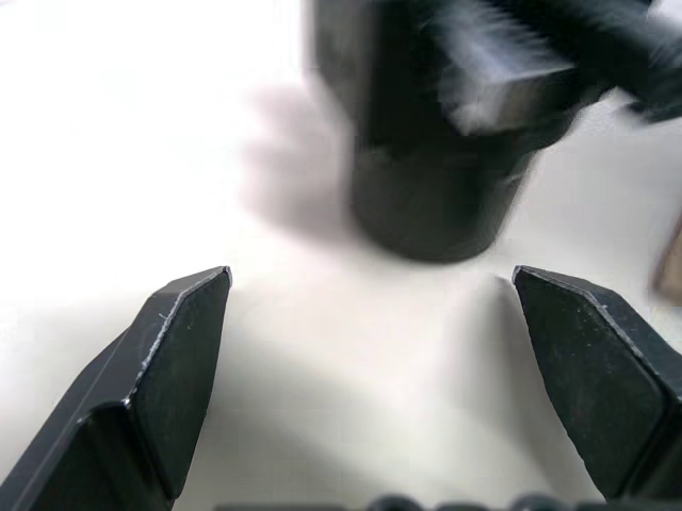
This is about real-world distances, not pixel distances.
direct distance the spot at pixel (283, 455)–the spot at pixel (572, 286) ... 6 centimetres.
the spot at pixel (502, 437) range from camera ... 9 centimetres.
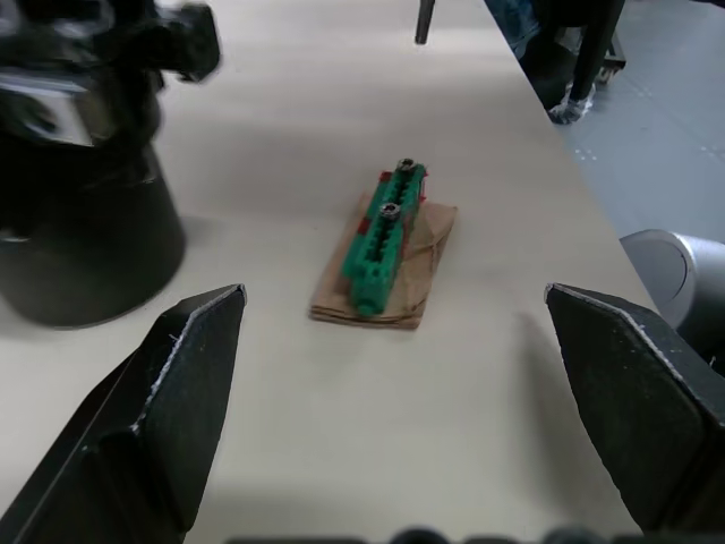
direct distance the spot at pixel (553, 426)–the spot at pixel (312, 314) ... 6 centimetres.
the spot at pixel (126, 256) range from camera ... 10 centimetres.
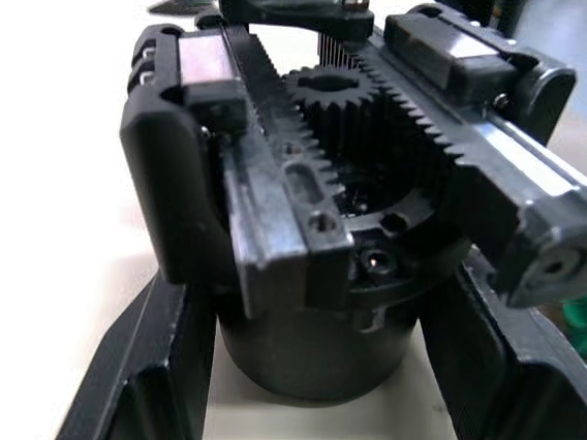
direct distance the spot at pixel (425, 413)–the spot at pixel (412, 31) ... 7 centimetres.
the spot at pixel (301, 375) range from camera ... 8 centimetres.
